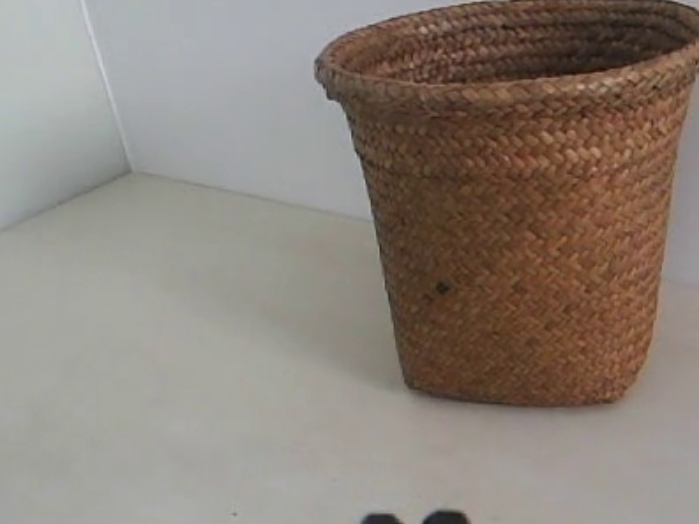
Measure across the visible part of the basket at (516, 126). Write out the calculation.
Physical size: about 31.6 cm
Opposite edges: (516, 0), (525, 403)
Size in the image = sqrt((525 - 516)^2 + (403 - 0)^2) = 403 px
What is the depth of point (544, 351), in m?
0.585
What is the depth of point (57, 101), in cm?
106.3
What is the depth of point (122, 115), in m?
1.099
